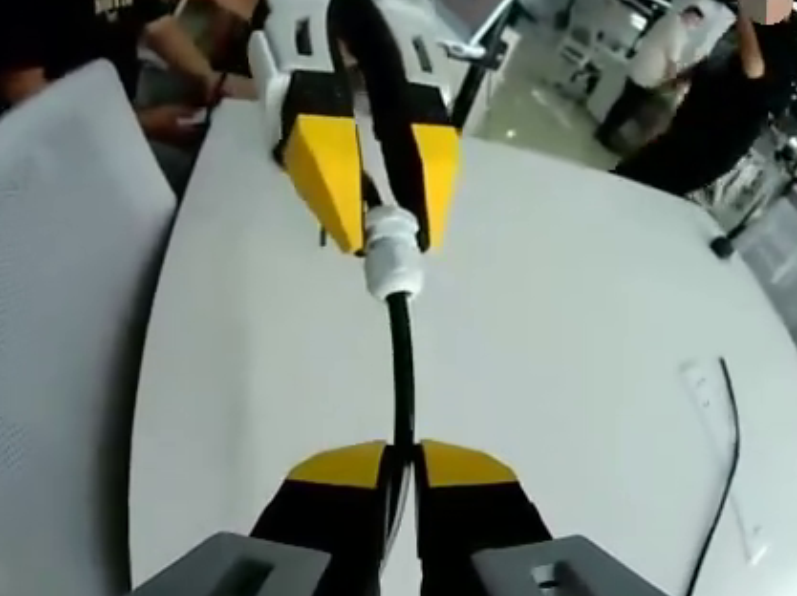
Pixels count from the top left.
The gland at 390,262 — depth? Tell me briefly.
4.9 inches.
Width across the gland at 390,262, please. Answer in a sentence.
I'd put it at 0.7 inches.
